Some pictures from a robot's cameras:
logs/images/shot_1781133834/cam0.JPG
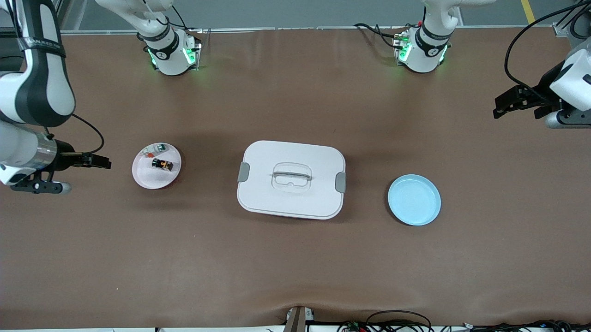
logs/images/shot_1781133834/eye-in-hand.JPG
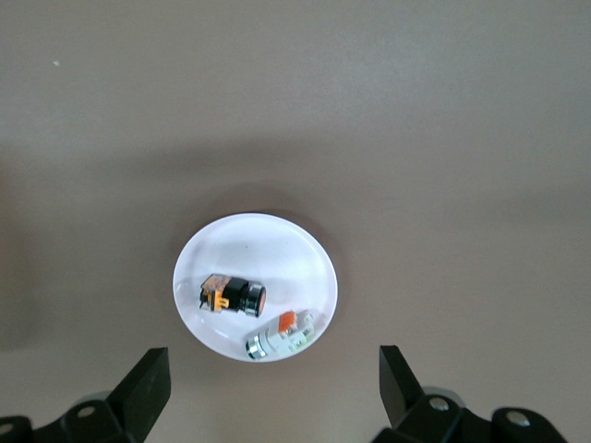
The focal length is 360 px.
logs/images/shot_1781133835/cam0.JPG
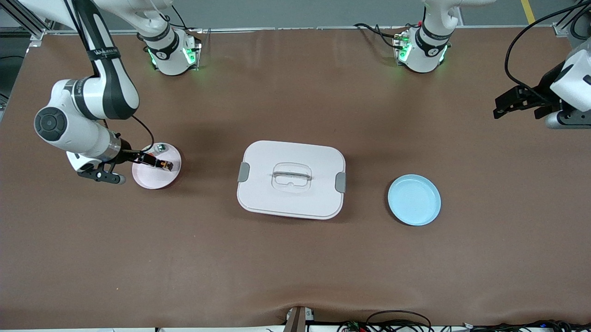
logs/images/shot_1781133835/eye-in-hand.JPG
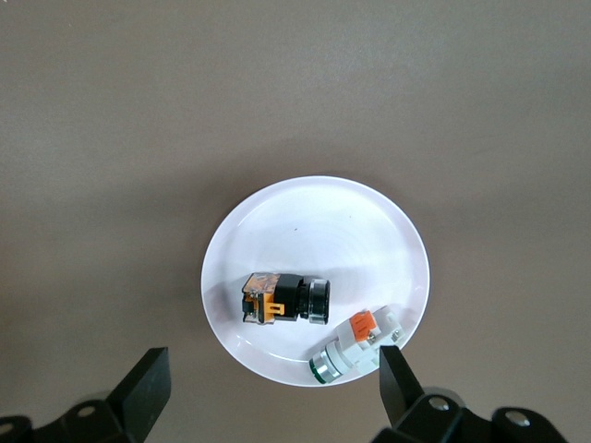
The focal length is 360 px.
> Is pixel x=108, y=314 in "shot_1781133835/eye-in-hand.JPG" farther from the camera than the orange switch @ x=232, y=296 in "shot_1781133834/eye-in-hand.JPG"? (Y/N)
N
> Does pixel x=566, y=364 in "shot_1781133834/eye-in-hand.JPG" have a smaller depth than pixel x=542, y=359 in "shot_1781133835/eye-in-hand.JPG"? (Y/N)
N
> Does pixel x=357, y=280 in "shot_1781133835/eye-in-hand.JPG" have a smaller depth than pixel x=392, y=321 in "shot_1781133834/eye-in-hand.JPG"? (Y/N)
Y
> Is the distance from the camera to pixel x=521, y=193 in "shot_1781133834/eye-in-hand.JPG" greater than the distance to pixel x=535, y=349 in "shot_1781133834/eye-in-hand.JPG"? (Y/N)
N
